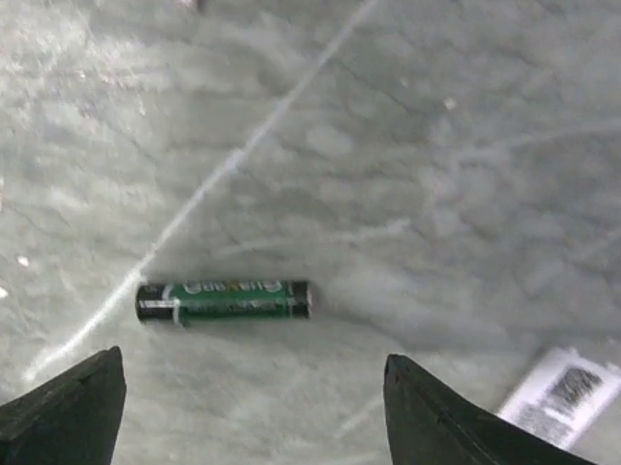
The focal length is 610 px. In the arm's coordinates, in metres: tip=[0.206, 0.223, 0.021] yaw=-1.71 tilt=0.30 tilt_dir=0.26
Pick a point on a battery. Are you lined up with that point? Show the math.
Battery: at (227, 298)
Going straight down, the gripper lands at: (258, 330)
Offset right in the picture ≈ -0.007 m
Offset up in the picture ≈ 0.013 m
Picture right, in the arm's axes = (cos(yaw), sin(yaw)) = (cos(-1.71), sin(-1.71)) = (-0.139, -0.990)
Picture up, in the arm's axes = (-sin(yaw), cos(yaw)) = (0.990, -0.139)
Move = offset right * picture right + offset up * picture up = -0.007 * (-0.139, -0.990) + 0.013 * (0.990, -0.139) = (0.014, 0.005) m
New position = tip + move = (0.206, 0.223) + (0.014, 0.005) = (0.220, 0.228) m
Length of the move = sqrt(0.014^2 + 0.005^2) = 0.015 m
Lined up (within 0.02 m)? 0.015 < 0.02, so yes
